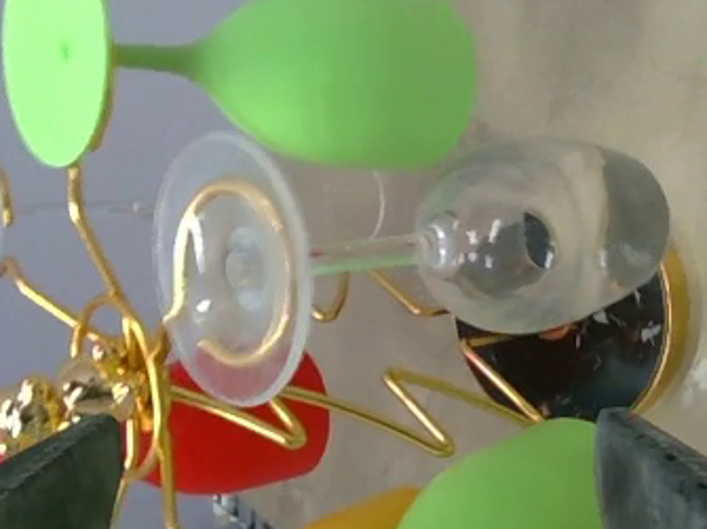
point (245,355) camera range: 213 mm
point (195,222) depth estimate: 223 mm
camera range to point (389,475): 626 mm
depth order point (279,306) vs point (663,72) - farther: point (663,72)
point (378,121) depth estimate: 339 mm
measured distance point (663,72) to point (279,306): 320 mm
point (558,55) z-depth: 488 mm
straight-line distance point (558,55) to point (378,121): 198 mm
